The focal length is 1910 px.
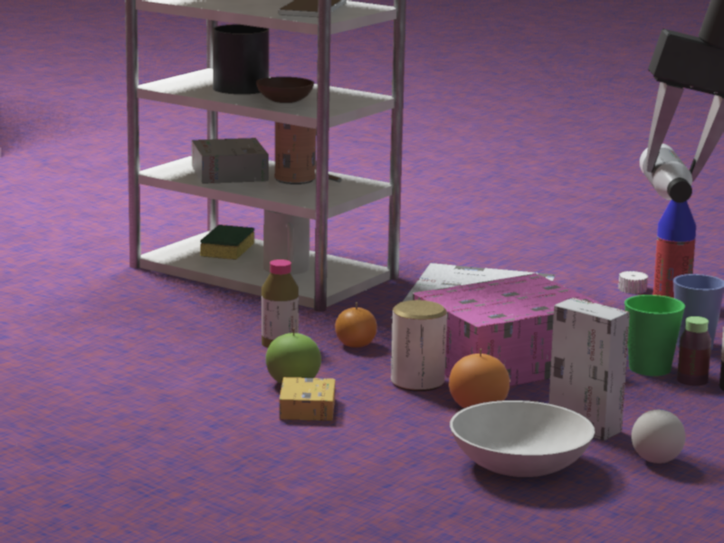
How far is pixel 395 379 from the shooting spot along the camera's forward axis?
262.7cm

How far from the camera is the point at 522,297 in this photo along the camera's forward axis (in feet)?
8.908

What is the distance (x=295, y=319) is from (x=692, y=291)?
0.575 metres

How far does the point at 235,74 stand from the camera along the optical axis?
3.007m

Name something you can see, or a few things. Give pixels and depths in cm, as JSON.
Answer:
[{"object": "bottle", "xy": [674, 247], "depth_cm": 294.7}, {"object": "ball", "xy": [658, 436], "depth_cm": 235.6}]

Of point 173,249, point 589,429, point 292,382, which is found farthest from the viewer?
point 173,249

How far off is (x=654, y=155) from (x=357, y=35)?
2.813 meters

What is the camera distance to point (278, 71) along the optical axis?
4722mm

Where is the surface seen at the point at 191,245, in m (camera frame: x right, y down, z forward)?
(-0.286, -0.043, 3.208)

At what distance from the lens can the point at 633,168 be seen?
384.3 centimetres

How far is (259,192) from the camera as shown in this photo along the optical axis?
299.8 centimetres

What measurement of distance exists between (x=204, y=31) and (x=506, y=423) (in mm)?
2977

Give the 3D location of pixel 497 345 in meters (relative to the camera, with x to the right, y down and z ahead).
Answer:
(0.185, 0.101, 2.611)

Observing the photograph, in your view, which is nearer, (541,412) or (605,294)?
(541,412)

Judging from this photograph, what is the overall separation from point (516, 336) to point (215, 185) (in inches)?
25.45

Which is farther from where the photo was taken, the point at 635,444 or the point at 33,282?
the point at 33,282

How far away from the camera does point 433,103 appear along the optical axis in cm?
439.5

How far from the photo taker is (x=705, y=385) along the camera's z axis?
2.664 meters
